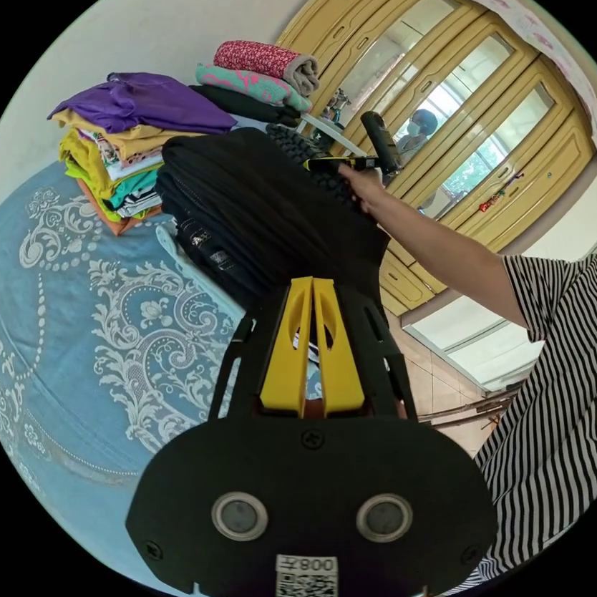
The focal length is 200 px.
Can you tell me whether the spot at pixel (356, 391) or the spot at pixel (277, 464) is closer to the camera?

spot at pixel (277, 464)

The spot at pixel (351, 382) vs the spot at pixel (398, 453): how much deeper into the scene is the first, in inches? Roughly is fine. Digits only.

1

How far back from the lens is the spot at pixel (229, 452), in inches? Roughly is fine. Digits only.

2

